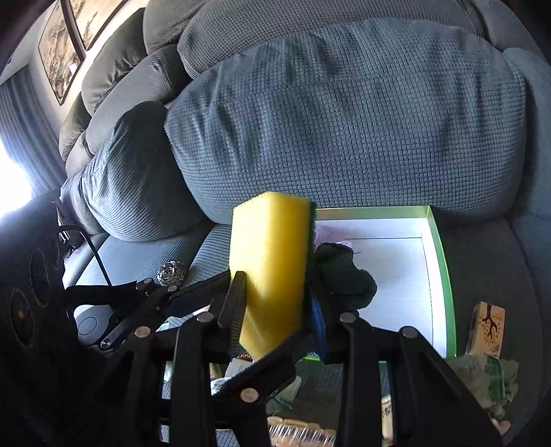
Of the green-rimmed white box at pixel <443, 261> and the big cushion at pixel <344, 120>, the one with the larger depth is the big cushion.
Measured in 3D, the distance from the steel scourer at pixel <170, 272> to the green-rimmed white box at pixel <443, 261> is 443 mm.
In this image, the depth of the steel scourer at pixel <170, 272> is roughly 373 mm.
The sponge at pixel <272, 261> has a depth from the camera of 96 mm.
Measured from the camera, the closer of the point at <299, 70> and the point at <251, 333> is the point at <251, 333>.
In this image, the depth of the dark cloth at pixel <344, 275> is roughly 108 mm.
